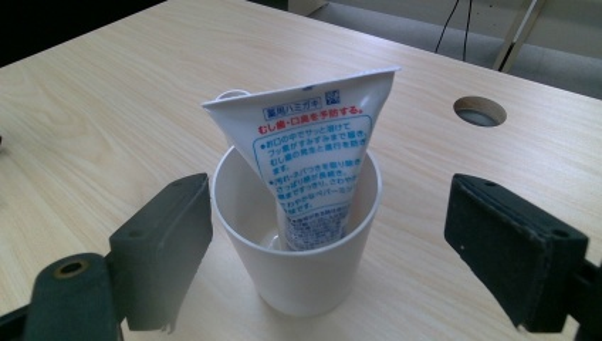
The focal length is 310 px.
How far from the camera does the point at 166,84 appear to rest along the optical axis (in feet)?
1.232

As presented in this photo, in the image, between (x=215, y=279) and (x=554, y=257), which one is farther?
(x=215, y=279)

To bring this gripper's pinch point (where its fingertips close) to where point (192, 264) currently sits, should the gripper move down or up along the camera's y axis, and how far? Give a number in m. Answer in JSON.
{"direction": "down", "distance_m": 0.019}

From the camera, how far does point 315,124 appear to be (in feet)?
0.343

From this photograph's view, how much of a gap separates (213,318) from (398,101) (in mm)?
265

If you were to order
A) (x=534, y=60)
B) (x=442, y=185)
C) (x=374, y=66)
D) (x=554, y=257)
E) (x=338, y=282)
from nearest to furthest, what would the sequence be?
(x=554, y=257)
(x=338, y=282)
(x=442, y=185)
(x=374, y=66)
(x=534, y=60)

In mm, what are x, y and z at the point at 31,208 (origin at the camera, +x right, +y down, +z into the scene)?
(-230, 33, 263)

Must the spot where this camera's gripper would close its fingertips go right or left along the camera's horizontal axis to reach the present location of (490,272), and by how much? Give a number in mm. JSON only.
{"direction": "right", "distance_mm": 40}

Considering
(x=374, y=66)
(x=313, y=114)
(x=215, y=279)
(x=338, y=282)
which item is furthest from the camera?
(x=374, y=66)

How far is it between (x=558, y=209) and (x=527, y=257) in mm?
220

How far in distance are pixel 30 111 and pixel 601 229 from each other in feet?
1.832

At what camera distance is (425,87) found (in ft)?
1.113

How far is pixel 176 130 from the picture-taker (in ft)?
1.043

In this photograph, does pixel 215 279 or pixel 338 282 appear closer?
pixel 338 282

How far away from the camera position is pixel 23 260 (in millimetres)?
230

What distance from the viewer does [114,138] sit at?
1.034 feet

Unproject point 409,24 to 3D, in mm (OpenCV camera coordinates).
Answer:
(478, -636, 1344)

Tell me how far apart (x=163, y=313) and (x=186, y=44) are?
17.65 inches

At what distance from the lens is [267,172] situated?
0.340ft

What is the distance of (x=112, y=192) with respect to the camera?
0.268m

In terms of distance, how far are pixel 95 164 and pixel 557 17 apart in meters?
1.380

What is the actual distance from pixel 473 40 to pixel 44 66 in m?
1.370

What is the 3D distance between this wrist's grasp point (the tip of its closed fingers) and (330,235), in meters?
0.026

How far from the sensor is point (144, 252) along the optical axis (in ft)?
0.208

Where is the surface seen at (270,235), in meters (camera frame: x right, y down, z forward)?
(-0.021, 0.046, 0.219)

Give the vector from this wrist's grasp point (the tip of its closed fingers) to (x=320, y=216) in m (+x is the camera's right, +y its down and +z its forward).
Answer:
(-0.001, 0.011, 0.005)
